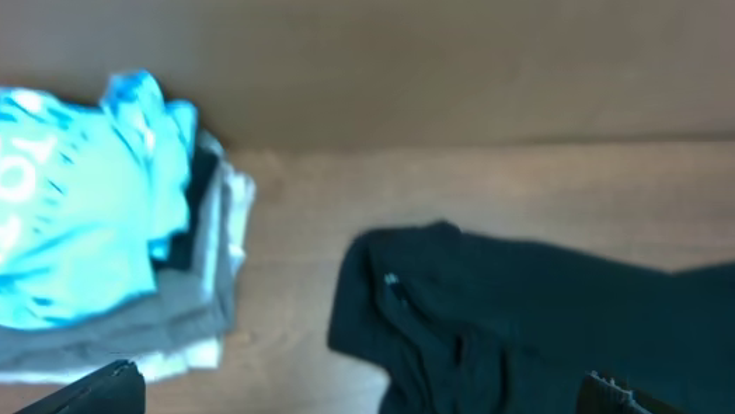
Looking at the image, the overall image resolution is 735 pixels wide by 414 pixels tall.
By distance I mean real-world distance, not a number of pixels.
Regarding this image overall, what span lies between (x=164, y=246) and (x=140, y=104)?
0.14 metres

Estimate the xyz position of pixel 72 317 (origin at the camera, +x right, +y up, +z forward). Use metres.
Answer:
(-0.274, -0.103, 0.412)

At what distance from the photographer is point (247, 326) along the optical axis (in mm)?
531

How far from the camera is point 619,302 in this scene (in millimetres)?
546

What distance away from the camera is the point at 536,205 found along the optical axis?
61.9 cm

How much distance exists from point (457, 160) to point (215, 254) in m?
0.35

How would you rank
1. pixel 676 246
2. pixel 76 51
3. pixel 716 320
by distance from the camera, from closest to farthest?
pixel 76 51 < pixel 716 320 < pixel 676 246

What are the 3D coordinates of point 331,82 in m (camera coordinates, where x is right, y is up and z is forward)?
(-0.040, 0.139, 0.513)

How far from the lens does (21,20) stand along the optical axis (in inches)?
16.00

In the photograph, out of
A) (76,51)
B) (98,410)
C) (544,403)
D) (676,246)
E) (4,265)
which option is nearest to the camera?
(98,410)

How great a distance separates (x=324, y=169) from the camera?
0.63m

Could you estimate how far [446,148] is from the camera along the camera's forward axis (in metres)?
0.65

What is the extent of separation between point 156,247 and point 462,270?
1.078 feet

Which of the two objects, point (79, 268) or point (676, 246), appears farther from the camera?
point (676, 246)

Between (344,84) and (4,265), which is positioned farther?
(344,84)

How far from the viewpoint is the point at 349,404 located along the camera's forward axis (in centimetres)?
49.6

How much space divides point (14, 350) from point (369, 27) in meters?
0.46

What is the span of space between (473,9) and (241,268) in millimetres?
387

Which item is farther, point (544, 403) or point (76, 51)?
point (544, 403)

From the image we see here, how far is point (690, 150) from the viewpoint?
670 millimetres

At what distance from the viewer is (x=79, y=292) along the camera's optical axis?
0.41m

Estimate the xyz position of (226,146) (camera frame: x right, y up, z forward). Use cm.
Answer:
(-19.2, 8.1, 62.0)

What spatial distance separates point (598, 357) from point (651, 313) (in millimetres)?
90
